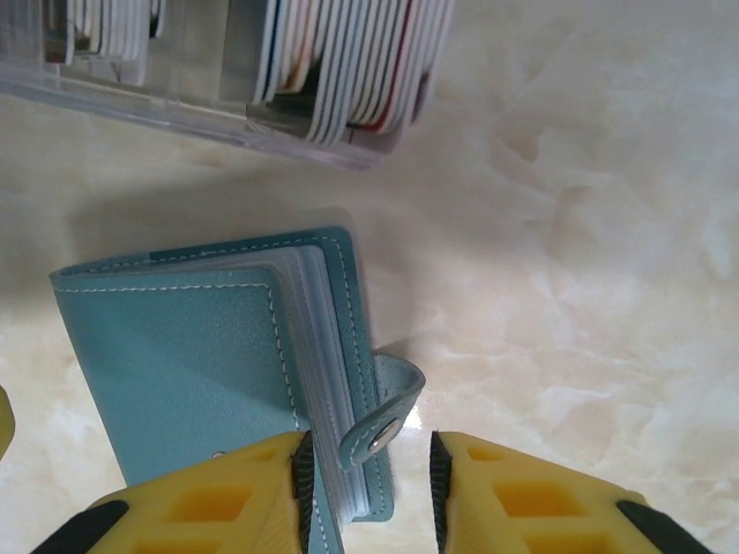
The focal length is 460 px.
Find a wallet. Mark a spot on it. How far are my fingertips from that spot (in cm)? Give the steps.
Where the fingertips would meet: pixel (372, 453), depth ≈ 9.3 cm
Wallet: pixel (214, 349), depth ≈ 10.3 cm
Forward = object depth - fingertip depth = 10.3 - 9.3 = 1.0 cm
Right of the fingertips ≈ -3.6 cm
Down from the fingertips ≈ -2.0 cm
Distance = √(forward² + right² + down²) = √(1.0² + (-3.6)² + (-2.0)²) = 4.2 cm
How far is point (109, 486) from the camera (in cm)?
15.8
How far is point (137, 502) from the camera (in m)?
0.063
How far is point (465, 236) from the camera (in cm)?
13.1
